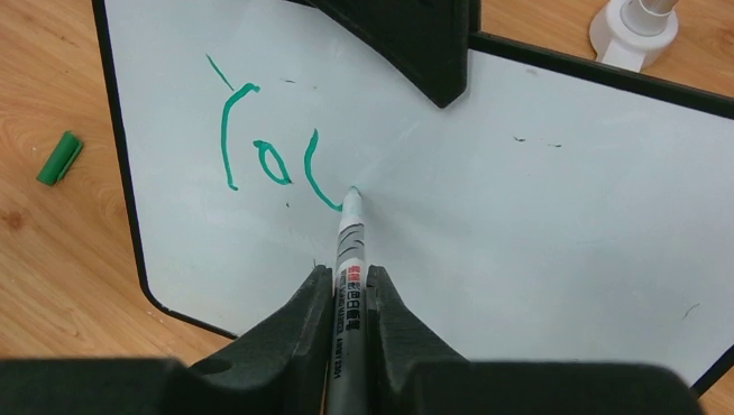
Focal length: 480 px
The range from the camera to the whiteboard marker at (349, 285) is 13.7 centimeters.
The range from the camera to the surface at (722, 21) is 40.2 centimeters.
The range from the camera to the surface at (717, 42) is 39.5 centimeters.
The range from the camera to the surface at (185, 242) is 25.3 centimeters.
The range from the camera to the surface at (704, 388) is 21.4 centimeters.
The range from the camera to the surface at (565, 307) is 21.1 centimeters.
